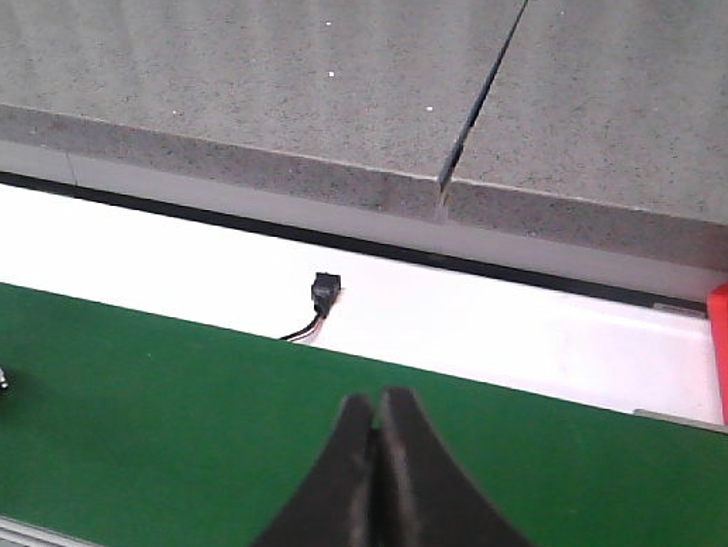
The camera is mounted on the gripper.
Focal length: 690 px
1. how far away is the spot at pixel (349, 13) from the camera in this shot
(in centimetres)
79 centimetres
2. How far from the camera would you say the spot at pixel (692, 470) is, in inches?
14 inches
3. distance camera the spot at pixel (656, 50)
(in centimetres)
70 centimetres
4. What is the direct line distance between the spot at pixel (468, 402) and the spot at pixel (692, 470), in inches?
5 inches
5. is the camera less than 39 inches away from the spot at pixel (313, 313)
yes
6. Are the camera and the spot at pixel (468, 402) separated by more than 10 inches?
yes
